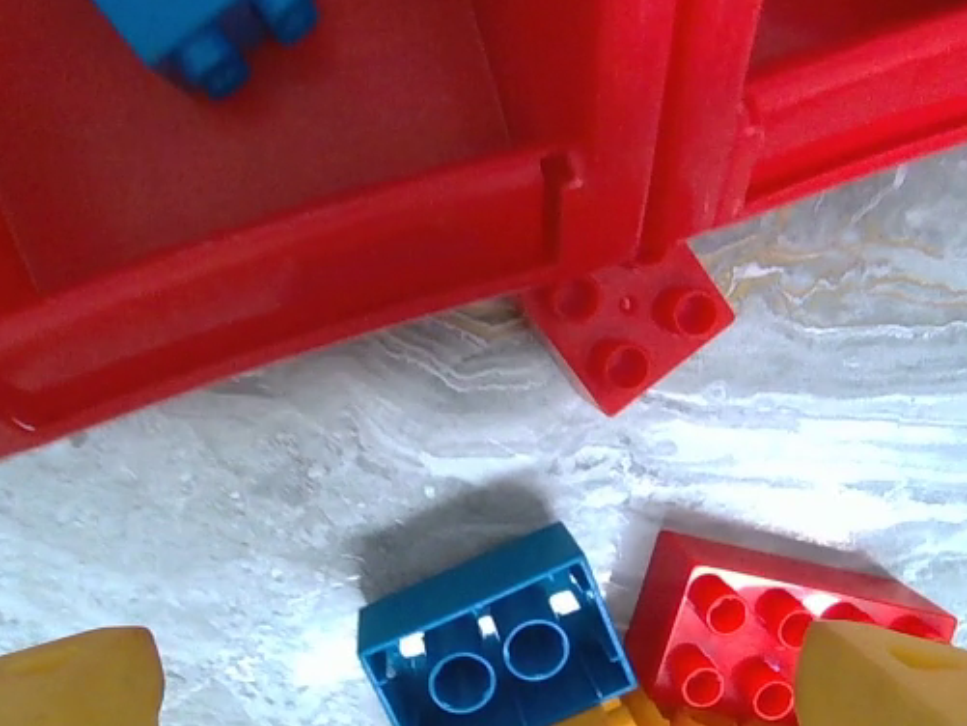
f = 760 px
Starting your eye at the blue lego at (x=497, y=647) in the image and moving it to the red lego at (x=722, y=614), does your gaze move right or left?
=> right
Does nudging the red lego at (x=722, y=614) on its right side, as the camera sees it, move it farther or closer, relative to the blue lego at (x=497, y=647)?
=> closer
